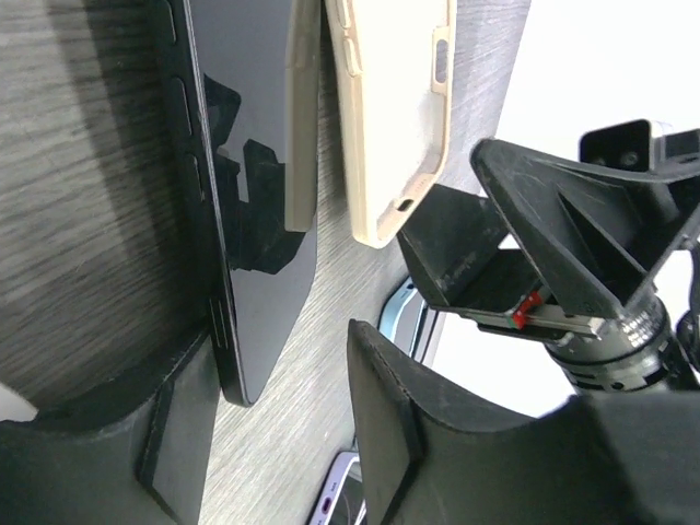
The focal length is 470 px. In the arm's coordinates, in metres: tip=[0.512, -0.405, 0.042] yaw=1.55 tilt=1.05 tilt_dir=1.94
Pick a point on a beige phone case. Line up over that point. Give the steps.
Beige phone case: at (391, 37)
Where the gripper would land: (264, 315)
Error right in the picture: about 0.082 m
Error up in the picture: about 0.076 m
Picture right, in the arm's axes = (cos(yaw), sin(yaw)) = (cos(1.55), sin(1.55)) = (0.021, 1.000)
Picture up, in the arm's axes = (-sin(yaw), cos(yaw)) = (-1.000, 0.021)
Move = error right * picture right + error up * picture up = 0.082 * (0.021, 1.000) + 0.076 * (-1.000, 0.021) = (-0.074, 0.084) m
Target = tip + move = (0.512, -0.405) + (-0.074, 0.084) = (0.438, -0.321) m
Distance to move = sqrt((-0.074)^2 + 0.084^2) = 0.112 m
Lined up before moving (within 0.02 m)? 0.112 >= 0.02, so no
